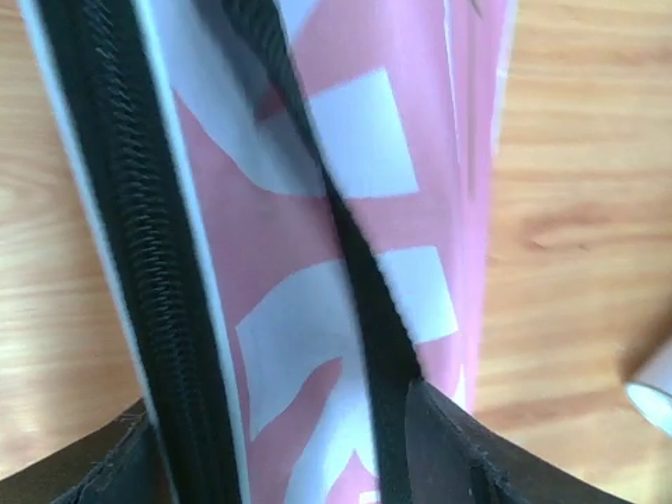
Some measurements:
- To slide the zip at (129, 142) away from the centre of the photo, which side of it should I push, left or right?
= right
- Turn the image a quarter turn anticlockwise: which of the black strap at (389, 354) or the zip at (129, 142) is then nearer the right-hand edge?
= the black strap
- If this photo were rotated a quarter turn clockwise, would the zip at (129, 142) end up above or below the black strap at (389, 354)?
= above
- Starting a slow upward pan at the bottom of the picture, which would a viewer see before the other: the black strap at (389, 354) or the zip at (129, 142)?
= the black strap
